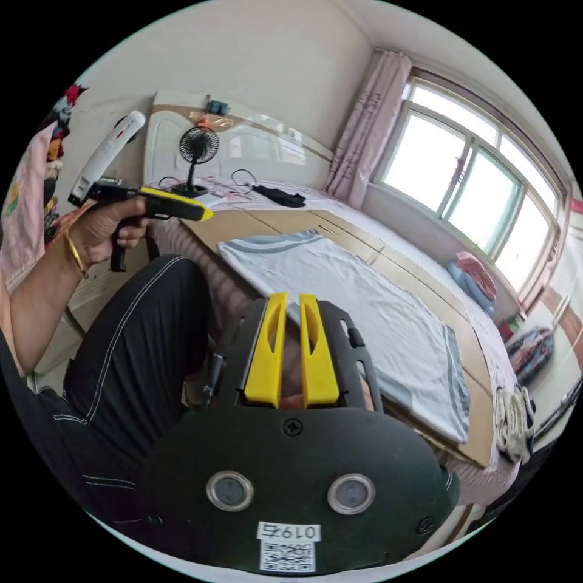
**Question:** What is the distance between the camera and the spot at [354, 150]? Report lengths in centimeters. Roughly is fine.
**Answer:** about 240 centimeters

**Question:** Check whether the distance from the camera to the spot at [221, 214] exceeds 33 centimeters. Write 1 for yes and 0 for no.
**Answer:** 1

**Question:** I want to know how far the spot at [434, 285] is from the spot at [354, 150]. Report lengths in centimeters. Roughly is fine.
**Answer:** about 297 centimeters

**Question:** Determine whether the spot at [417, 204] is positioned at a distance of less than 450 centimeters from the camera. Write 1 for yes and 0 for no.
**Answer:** 1

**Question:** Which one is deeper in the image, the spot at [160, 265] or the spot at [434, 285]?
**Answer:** the spot at [434, 285]

